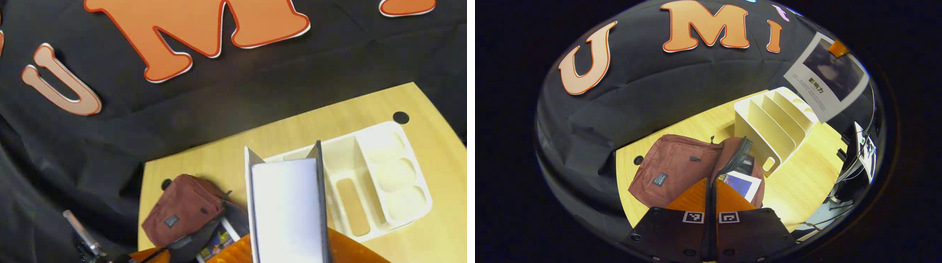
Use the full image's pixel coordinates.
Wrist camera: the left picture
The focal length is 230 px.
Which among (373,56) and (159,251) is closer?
(159,251)

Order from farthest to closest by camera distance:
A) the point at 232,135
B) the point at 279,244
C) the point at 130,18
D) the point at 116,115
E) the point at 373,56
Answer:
the point at 232,135
the point at 116,115
the point at 373,56
the point at 130,18
the point at 279,244

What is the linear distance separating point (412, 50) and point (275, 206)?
603 mm

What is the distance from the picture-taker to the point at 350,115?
63.0 centimetres

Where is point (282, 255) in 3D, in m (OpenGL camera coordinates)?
(0.019, -0.063, -0.085)

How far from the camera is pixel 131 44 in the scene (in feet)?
1.272

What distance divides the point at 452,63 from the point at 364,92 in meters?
0.340

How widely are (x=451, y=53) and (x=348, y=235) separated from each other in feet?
2.199

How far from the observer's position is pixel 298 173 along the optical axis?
0.097m

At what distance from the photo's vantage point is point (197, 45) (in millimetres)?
405

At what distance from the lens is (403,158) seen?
0.339 metres

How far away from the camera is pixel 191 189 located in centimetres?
59.4

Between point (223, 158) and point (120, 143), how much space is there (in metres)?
0.368

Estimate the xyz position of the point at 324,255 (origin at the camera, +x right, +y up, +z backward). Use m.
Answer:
(0.037, -0.063, -0.080)

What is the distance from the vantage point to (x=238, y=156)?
724 mm

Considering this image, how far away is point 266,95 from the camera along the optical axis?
0.571 metres

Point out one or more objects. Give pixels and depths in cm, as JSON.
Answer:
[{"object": "book", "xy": [289, 244], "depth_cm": 8.7}]

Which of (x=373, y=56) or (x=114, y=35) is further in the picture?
(x=373, y=56)
